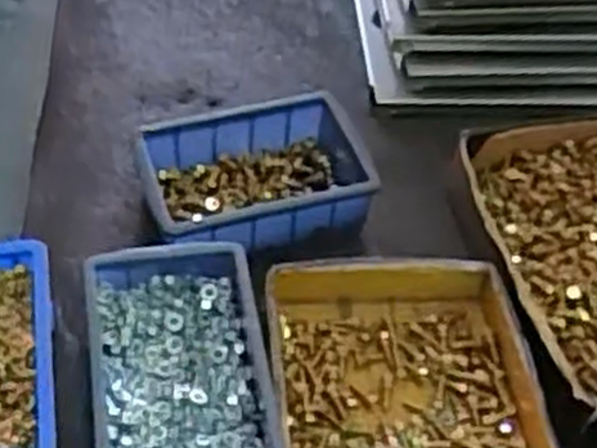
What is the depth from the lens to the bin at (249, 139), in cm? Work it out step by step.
Opposite edges: (144, 201), (369, 155)
True size across the line of sight ≈ 15.0 cm
Apparent size = √((369 - 144)² + (201 - 155)²) = 230 px
Focal length ≈ 970 px
Distance from the camera = focal length · true size / apparent size = 970 · 15.0 / 230 = 63.3 cm
